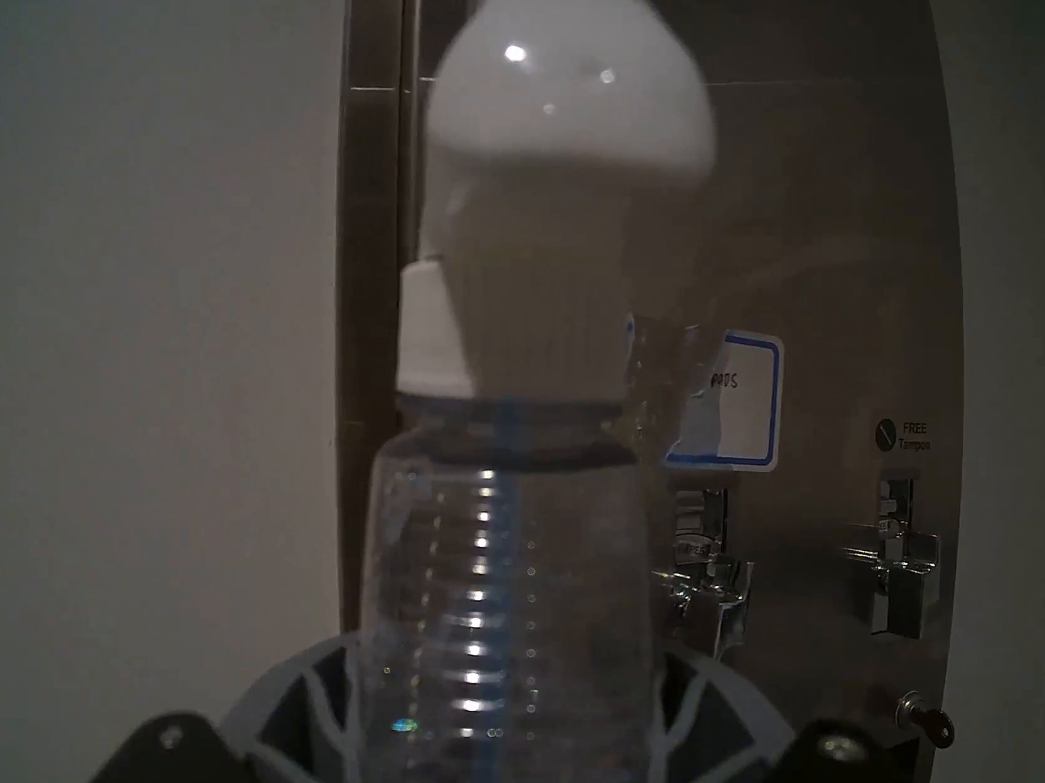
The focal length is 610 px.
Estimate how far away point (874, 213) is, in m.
0.28
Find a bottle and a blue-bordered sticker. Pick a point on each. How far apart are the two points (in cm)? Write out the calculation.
Bottle: pixel (508, 688), depth ~ 7.8 cm
Blue-bordered sticker: pixel (731, 420), depth ~ 25.2 cm
Offset across the image ~ 10.4 cm
Depth offset = 25.2 - 7.8 = 17.4 cm
Total distance = sqrt(offset across the image**2 + depth offset**2) = sqrt(10.4**2 + 17.4**2) = 20.3 cm
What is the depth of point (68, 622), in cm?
21.2
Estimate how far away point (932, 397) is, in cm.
29.9
